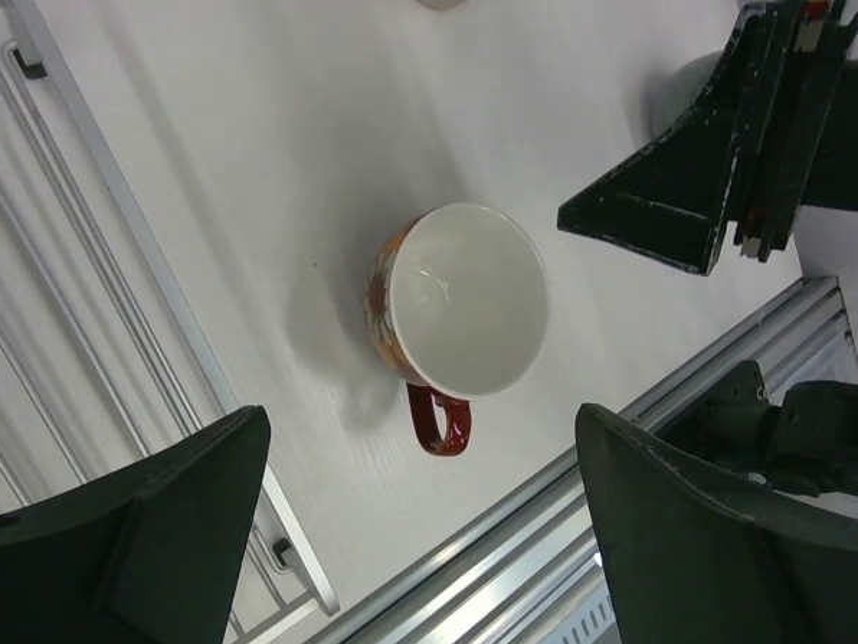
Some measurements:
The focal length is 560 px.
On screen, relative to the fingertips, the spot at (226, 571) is lower.
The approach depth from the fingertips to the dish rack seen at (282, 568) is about 3 cm.
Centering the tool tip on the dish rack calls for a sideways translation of 8 cm left.
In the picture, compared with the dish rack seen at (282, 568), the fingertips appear higher.
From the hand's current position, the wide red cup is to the right.
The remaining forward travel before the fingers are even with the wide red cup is 19 cm.
